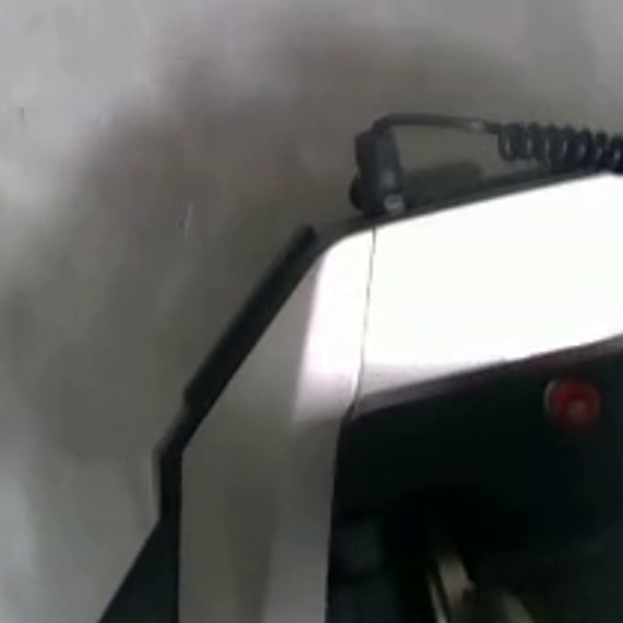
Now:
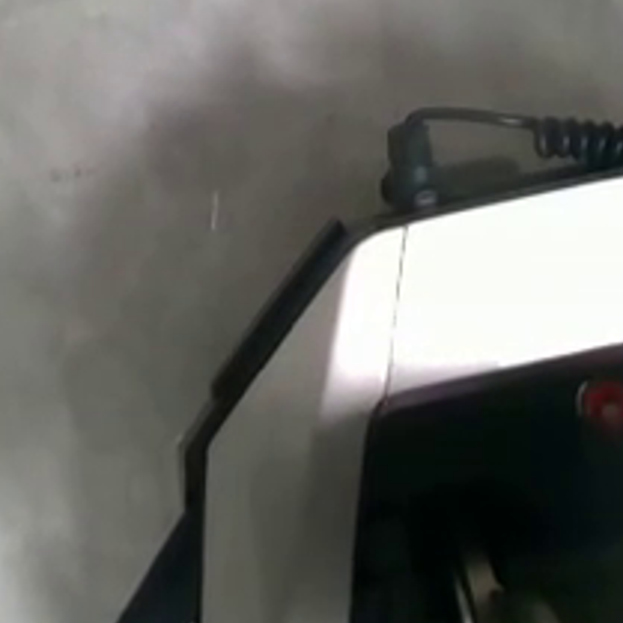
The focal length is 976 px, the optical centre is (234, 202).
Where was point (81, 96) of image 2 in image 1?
[234, 53]
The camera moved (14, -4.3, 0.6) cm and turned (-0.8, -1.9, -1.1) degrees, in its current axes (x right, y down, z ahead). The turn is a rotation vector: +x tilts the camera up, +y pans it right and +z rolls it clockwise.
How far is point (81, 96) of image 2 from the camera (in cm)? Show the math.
Match in image 1: (234, 53)
Lens distortion: small
Corrected for the turn = (234, 53) rotated by (0.8, 1.9, 1.1) degrees = (269, 39)
Parallax in x = 269 - 81 = 188 px
Pixels from centre = 269 - 234 = 35 px
Depth = (focal length * move right - pixels from centre * move ahead) / parallax = (976 * 14 - 35 * 0.6) / 188 = (13664 - 21) / 188 = 13643 / 188 = 72.6 cm
